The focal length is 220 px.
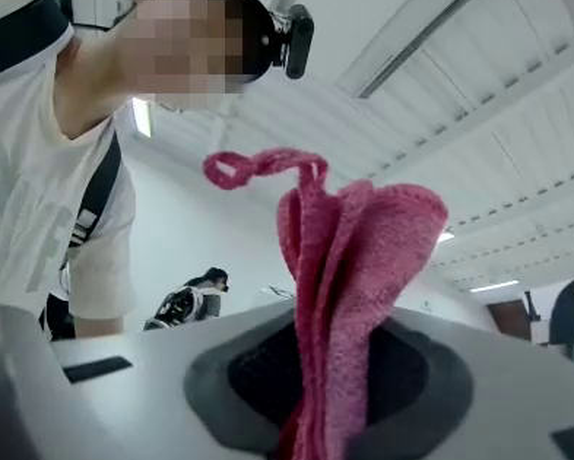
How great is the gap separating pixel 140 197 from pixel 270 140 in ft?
6.64

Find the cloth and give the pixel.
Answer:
[348,284]

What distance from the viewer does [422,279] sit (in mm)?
4529

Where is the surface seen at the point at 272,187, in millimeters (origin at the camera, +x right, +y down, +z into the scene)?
(-221, -608, 3183)

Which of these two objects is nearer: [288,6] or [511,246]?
[288,6]

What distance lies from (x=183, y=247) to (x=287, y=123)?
2118 millimetres

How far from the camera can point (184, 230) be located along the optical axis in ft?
10.01

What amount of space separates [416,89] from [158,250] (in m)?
3.42

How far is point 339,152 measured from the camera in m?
2.24

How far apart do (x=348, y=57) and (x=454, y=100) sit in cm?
100.7

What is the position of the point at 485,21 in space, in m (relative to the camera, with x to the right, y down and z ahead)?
(1.214, -1.297, 0.631)

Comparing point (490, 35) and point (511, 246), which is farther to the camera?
point (511, 246)

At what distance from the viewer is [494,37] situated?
2.251 feet

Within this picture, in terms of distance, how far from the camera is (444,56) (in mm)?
979

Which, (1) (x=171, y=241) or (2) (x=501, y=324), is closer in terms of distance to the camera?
(1) (x=171, y=241)

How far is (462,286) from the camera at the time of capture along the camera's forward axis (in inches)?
187.02

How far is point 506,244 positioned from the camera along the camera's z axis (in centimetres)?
280.5

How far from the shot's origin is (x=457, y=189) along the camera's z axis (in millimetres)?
2110
